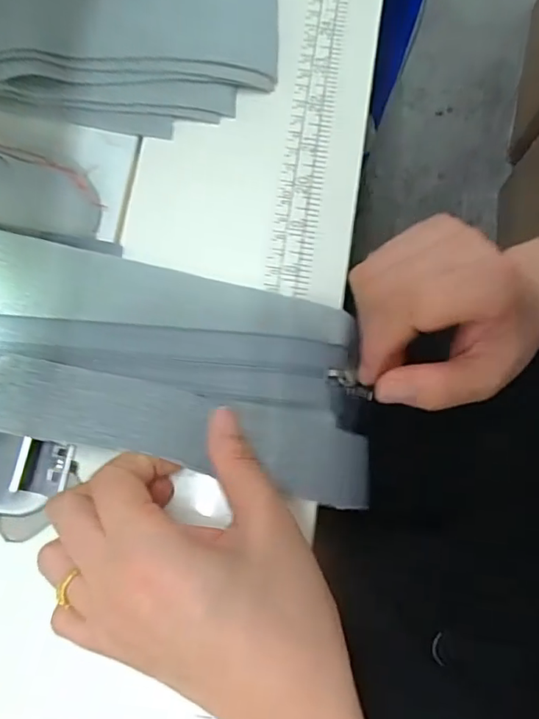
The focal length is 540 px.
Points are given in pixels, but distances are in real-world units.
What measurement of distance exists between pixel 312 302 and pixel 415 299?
2.18 inches

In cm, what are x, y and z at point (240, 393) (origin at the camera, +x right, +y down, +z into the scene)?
(-1.4, 1.7, 26.0)

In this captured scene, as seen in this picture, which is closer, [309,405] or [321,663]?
[321,663]

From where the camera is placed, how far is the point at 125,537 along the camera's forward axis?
7.59 inches

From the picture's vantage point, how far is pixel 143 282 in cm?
27.9

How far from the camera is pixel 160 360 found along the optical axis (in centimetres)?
26.1

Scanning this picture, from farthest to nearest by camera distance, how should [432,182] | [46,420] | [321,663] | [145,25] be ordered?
[432,182] → [145,25] → [46,420] → [321,663]

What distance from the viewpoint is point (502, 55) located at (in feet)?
4.11

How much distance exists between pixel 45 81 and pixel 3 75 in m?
0.02

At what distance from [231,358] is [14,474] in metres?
0.12

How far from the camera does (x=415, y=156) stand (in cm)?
108.4

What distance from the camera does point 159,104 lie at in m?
0.30

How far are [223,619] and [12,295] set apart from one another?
187 mm

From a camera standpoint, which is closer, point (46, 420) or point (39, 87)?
point (46, 420)

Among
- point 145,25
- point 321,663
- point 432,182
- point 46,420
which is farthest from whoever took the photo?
point 432,182

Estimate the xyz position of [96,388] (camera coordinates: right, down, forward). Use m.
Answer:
(-0.080, 0.015, 0.253)

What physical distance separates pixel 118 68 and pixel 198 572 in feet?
0.86

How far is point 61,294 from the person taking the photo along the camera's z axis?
277 millimetres

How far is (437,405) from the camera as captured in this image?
25.3cm

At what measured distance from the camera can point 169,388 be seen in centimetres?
25.8

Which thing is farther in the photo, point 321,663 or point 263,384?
point 263,384

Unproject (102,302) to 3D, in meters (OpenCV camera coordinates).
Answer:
(-0.085, -0.028, 0.278)

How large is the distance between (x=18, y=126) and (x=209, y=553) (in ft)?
0.81
